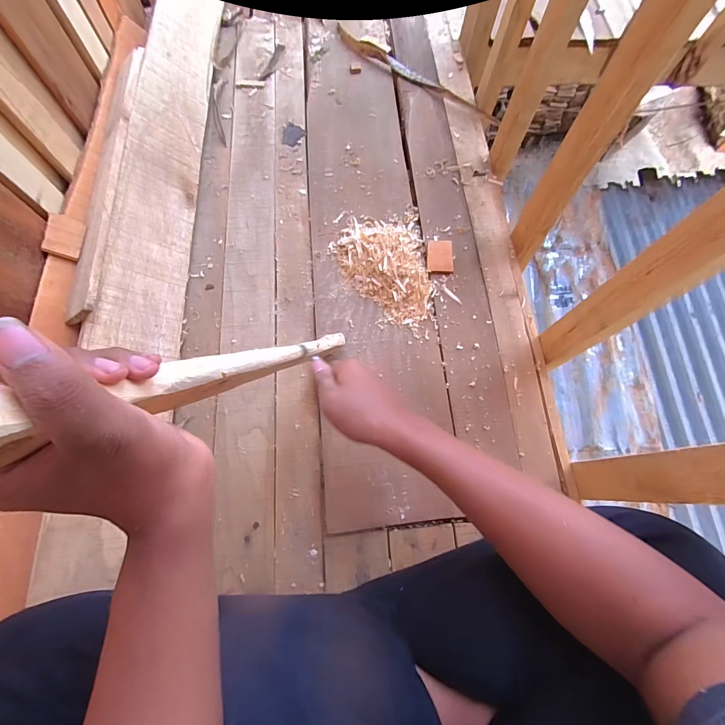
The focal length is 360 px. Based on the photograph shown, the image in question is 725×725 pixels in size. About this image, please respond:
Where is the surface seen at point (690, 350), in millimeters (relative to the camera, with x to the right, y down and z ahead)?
(1082, -39, 1171)

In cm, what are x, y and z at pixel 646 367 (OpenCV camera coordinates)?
(88.7, 1.5, 111.0)

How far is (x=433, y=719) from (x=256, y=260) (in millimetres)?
642

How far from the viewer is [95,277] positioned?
0.480 meters

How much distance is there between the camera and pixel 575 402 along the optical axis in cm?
106.0

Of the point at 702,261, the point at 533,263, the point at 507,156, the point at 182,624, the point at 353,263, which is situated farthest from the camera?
the point at 533,263

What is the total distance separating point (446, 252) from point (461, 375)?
0.223 m

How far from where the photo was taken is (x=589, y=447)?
1035 millimetres

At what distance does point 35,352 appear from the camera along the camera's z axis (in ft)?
0.461

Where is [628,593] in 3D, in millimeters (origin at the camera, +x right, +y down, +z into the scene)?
(188, 163, 250)

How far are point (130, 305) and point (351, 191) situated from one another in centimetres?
42.9

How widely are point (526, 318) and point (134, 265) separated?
631 millimetres

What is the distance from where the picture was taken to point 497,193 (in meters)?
0.690

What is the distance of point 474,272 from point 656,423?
86.8cm

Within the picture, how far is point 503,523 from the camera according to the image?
0.964ft

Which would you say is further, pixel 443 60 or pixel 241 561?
pixel 443 60

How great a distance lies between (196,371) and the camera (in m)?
0.240

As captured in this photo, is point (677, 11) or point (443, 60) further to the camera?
point (443, 60)

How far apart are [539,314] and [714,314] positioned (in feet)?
2.099

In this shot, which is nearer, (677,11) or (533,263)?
(677,11)

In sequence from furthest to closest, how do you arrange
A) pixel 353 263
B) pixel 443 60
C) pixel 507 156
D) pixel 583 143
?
pixel 443 60
pixel 507 156
pixel 353 263
pixel 583 143

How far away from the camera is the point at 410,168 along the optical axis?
0.701 m

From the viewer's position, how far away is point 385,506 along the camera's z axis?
49.3cm
